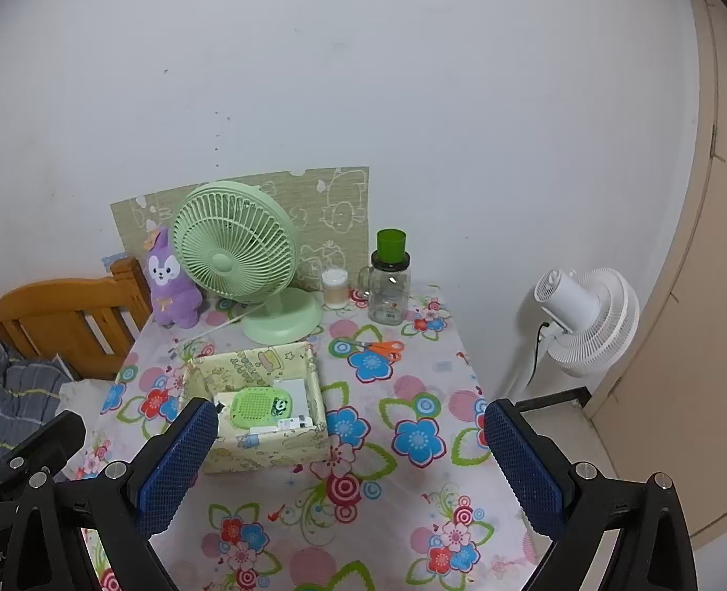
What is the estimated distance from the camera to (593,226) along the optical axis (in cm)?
71.8

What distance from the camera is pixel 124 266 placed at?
606 millimetres

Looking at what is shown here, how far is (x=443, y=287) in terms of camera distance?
0.791 metres

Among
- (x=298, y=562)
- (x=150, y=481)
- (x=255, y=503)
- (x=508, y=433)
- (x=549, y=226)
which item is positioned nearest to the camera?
(x=150, y=481)

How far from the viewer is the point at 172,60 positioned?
0.410m

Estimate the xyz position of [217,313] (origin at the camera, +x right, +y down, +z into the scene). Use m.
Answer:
(-0.332, 0.039, 0.680)

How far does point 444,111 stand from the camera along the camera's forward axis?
0.545m

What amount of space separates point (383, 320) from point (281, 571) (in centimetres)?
48.4

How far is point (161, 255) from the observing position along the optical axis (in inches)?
23.14

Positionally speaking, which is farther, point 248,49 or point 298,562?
point 248,49

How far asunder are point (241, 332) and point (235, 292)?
0.544 feet

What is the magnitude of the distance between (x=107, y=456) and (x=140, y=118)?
2.123 feet

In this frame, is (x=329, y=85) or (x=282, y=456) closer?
(x=282, y=456)

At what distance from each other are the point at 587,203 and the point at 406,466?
2.542 ft

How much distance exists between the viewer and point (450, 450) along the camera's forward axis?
41.8cm

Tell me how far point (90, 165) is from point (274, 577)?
853mm

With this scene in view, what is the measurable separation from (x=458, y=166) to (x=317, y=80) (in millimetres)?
332

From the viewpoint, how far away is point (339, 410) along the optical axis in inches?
19.02

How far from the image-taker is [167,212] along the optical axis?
59.6 cm

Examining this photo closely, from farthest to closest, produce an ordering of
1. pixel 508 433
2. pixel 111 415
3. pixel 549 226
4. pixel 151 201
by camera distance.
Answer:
pixel 549 226
pixel 151 201
pixel 111 415
pixel 508 433

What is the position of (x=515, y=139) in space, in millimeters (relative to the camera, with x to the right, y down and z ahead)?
(331, -339, 582)

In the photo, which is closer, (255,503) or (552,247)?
(255,503)

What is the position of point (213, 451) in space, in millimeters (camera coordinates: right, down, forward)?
(-184, 192, 331)
